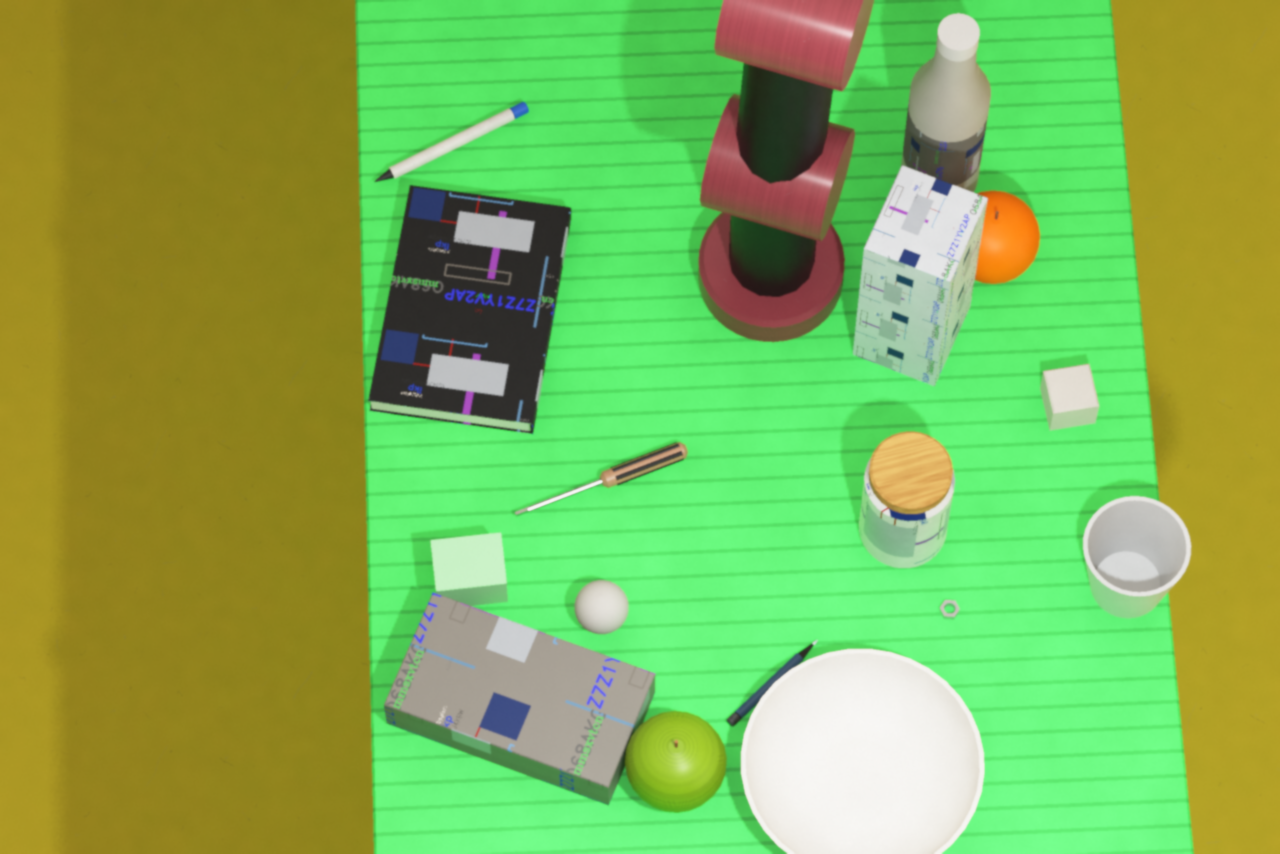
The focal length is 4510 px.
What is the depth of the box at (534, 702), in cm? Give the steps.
True size ≈ 17.5 cm
Endpoints: (405, 655), (630, 738)
Size in the image = sqrt((630 - 405)^2 + (738 - 655)^2) = 240 px
Depth = focal length * true size / size in the image = 4510 * 17.5 / 240 = 328.9 cm
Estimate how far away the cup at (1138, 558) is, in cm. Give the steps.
True size ≈ 8.3 cm
Endpoints: (1128, 497), (1147, 611)
Size in the image = sqrt((1147 - 1128)^2 + (611 - 497)^2) = 116 px
Depth = focal length * true size / size in the image = 4510 * 8.3 / 116 = 322.7 cm
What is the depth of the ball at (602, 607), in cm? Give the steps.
True size ≈ 3.9 cm
Endpoints: (602, 580), (602, 634)
Size in the image = 634 - 580 = 54 px
Depth = focal length * true size / size in the image = 4510 * 3.9 / 54 = 325.7 cm
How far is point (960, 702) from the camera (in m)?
3.238
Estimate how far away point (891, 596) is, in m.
3.325
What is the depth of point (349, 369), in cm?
417.5
